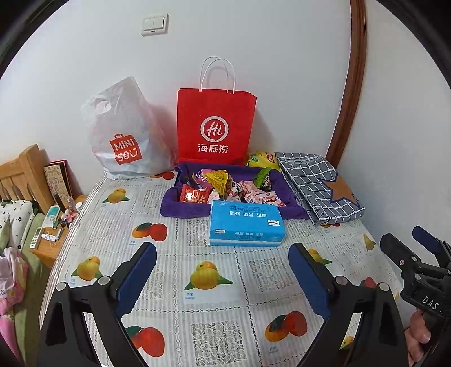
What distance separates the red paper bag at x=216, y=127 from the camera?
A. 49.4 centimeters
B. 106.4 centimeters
A. 49.4 centimeters
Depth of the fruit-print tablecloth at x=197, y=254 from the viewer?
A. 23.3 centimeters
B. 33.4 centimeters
B. 33.4 centimeters
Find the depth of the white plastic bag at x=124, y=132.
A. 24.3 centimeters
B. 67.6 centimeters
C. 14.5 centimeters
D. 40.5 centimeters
D. 40.5 centimeters
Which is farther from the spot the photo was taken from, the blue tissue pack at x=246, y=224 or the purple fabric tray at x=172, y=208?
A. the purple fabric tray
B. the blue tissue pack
A. the purple fabric tray
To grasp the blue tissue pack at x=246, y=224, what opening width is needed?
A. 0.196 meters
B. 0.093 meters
B. 0.093 meters
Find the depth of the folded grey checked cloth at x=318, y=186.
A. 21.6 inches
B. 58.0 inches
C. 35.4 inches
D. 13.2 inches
A. 21.6 inches
